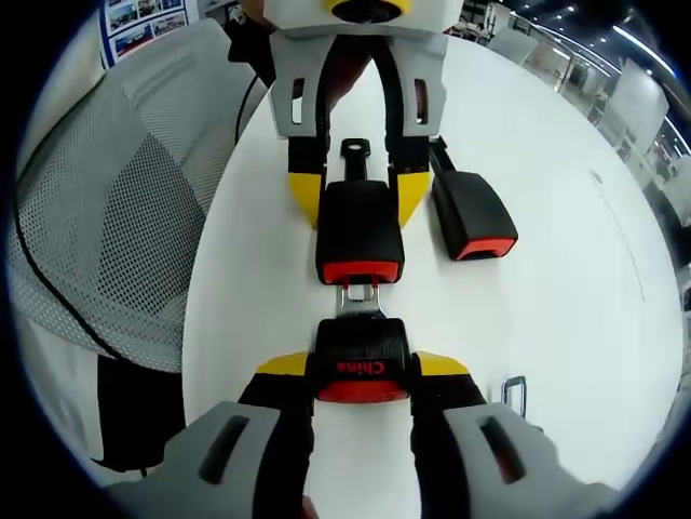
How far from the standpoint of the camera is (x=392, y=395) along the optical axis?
0.335 ft

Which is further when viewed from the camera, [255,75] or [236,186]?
[255,75]

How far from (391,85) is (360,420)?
0.195 meters

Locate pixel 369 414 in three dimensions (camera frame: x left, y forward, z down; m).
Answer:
(-0.011, 0.113, 0.092)

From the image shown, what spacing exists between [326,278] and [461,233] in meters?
0.093

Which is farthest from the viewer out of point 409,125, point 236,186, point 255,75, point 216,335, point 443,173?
point 255,75

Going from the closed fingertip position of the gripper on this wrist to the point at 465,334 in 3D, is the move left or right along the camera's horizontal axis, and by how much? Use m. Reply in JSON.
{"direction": "right", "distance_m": 0.073}

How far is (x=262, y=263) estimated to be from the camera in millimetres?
159

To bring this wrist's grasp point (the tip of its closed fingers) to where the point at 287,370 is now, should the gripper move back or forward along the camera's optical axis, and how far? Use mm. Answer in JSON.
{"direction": "back", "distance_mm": 37}

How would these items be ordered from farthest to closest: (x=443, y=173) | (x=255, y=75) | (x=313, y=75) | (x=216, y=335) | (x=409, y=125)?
(x=255, y=75) → (x=443, y=173) → (x=216, y=335) → (x=409, y=125) → (x=313, y=75)

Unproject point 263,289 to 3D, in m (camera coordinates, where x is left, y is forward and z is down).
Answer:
(0.061, 0.150, 0.020)

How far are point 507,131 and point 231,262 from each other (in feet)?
1.333

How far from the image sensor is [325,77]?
99 millimetres

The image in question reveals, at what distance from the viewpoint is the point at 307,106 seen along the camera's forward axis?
0.336ft

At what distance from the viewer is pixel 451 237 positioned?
150 millimetres

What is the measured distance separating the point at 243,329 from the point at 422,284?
0.126 metres

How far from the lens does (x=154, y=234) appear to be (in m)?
0.138

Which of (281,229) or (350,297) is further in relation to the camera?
(281,229)

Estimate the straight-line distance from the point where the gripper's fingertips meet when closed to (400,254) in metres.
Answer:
0.070

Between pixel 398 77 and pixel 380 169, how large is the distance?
109 mm

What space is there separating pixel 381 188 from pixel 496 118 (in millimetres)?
313

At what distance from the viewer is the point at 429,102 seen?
10.1cm

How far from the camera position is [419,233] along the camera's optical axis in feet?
0.566

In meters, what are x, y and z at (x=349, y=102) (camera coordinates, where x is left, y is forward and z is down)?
(0.003, 0.265, -0.220)

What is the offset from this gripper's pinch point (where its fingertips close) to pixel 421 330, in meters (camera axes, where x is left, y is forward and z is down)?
(-0.041, 0.012, -0.017)

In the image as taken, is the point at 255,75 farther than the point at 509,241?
Yes

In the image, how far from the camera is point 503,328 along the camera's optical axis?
13.6 centimetres
